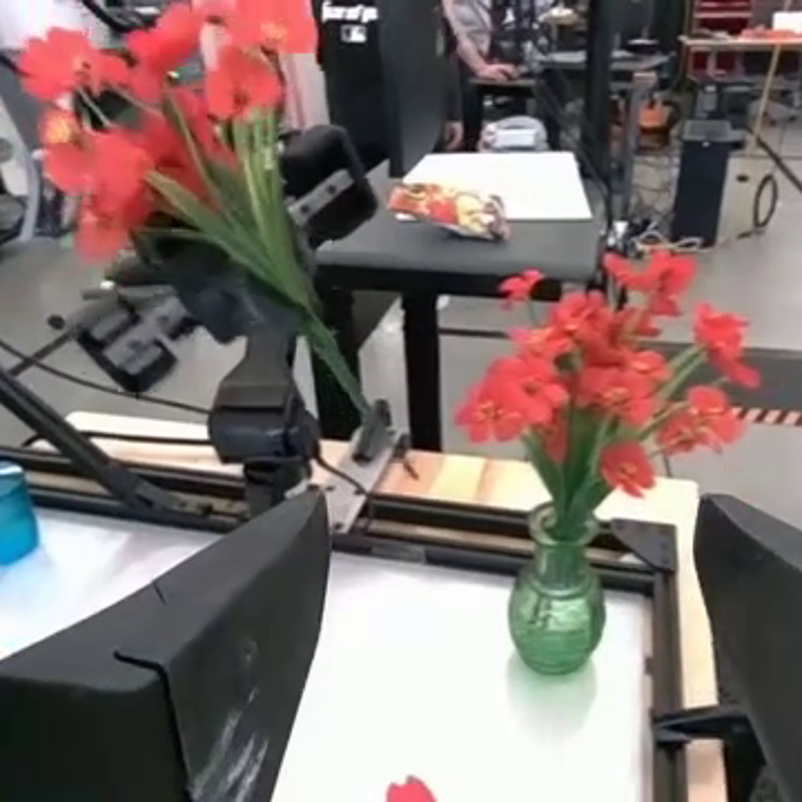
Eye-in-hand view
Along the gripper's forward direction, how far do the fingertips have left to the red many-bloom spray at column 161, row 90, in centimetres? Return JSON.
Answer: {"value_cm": 22.0}
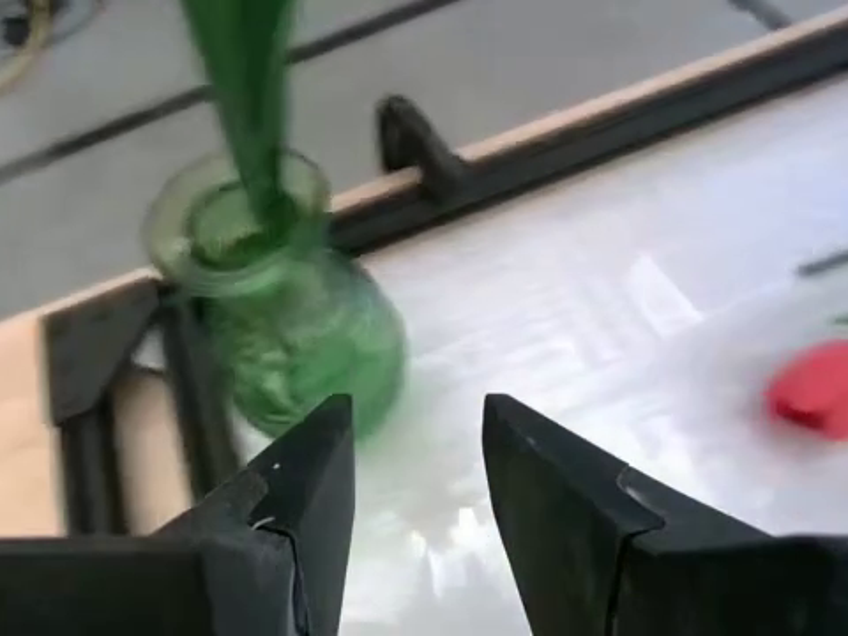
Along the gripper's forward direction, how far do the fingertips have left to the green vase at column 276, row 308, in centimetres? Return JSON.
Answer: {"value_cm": 6.6}
